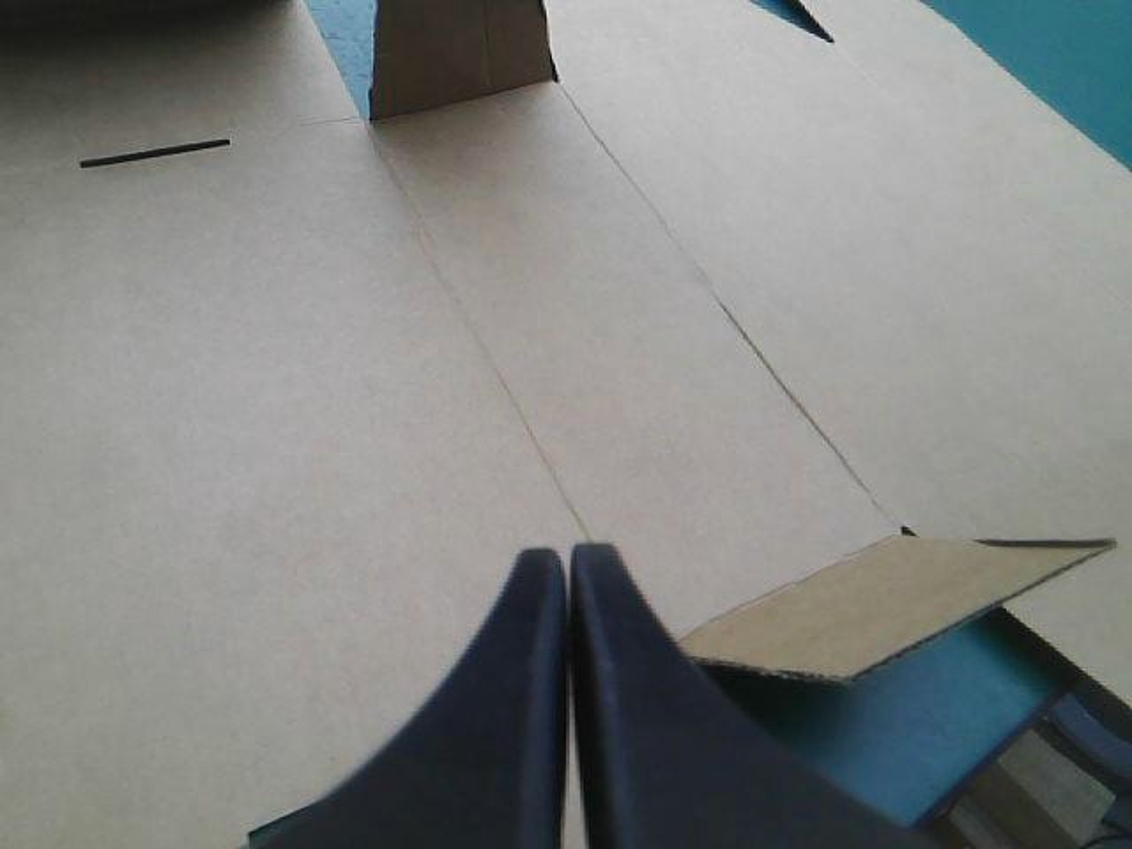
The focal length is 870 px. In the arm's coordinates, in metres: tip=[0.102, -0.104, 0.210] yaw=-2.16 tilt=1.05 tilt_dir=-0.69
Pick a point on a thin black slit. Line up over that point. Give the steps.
Thin black slit: at (156, 152)
Where the gripper would land: (486, 841)
Error right in the picture ≈ -0.147 m
Error up in the picture ≈ 0.259 m
Picture right, in the arm's axes = (cos(yaw), sin(yaw)) = (cos(-2.16), sin(-2.16)) = (-0.556, -0.831)
Picture up, in the arm's axes = (-sin(yaw), cos(yaw)) = (0.831, -0.556)
Move = error right · picture right + error up · picture up = -0.147 · (-0.556, -0.831) + 0.259 · (0.831, -0.556) = (0.297, -0.022) m
Target = tip + move = (0.102, -0.104) + (0.297, -0.022) = (0.399, -0.126) m
Distance to move = √(0.297² + (-0.022)²) = 0.298 m
Lined up already (within 0.02 m)? 0.298 ≥ 0.02, so no
